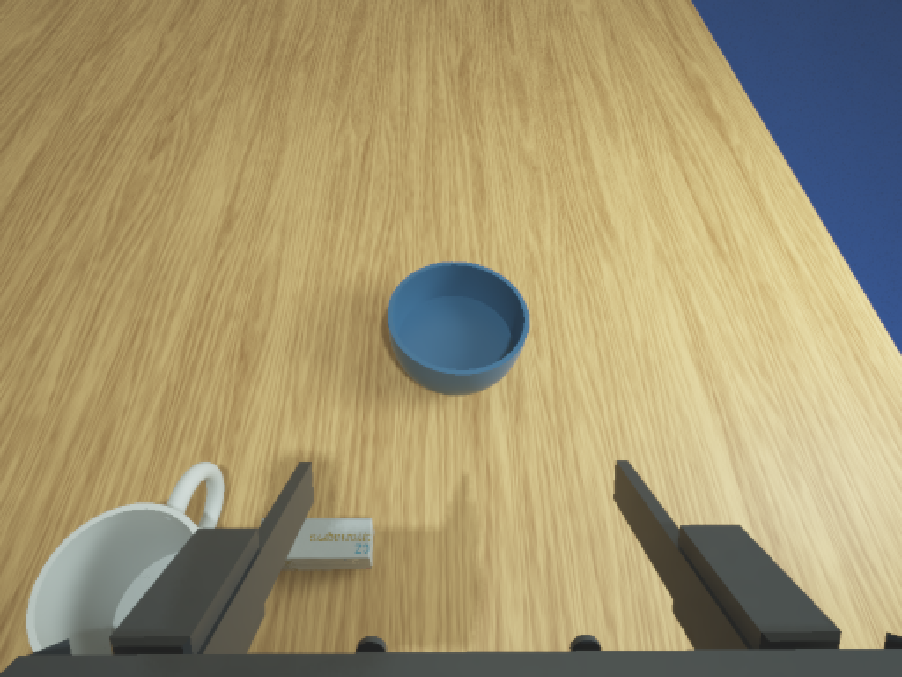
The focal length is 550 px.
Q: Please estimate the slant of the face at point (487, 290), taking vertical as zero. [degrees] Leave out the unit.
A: 7
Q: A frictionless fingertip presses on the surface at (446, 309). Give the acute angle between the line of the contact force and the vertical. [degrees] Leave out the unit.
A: 0
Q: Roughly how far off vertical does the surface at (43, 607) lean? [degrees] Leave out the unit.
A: 2
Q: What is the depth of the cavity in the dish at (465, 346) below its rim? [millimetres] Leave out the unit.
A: 35
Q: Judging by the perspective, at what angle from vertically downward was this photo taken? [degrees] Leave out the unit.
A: 36
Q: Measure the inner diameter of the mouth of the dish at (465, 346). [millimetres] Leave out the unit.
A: 100
